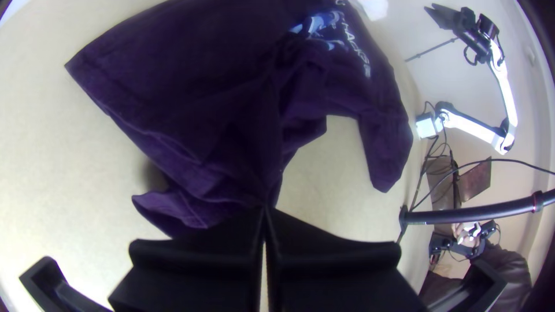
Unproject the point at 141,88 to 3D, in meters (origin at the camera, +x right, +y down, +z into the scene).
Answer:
(-0.103, -0.061, 0.139)

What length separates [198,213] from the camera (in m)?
0.126

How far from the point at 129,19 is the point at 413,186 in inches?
24.26

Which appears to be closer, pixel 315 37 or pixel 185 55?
pixel 185 55

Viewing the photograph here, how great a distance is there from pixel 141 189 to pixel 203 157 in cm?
6.5

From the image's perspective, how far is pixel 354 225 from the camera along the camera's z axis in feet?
0.819

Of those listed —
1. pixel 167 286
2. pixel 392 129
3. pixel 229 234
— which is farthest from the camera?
pixel 392 129

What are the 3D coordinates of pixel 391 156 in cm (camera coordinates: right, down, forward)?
(20.6, -0.6, 27.5)

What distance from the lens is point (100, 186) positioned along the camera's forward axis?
122mm

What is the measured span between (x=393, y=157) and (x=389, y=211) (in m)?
0.106

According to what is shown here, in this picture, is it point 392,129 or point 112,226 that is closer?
point 112,226

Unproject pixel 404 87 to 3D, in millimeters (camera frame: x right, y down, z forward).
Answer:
(459, -235, 496)

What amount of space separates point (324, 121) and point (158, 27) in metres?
0.217

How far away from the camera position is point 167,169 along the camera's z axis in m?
0.132

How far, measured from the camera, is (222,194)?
0.128m

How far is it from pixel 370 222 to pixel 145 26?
0.395m

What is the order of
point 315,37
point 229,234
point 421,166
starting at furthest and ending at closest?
point 421,166, point 315,37, point 229,234

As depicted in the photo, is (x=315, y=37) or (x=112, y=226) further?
(x=315, y=37)

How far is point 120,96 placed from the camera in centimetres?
13.0

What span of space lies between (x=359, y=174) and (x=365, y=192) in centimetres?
3.0

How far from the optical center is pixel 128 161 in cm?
13.7

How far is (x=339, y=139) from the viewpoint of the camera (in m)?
0.261

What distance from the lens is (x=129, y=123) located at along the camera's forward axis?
0.127m
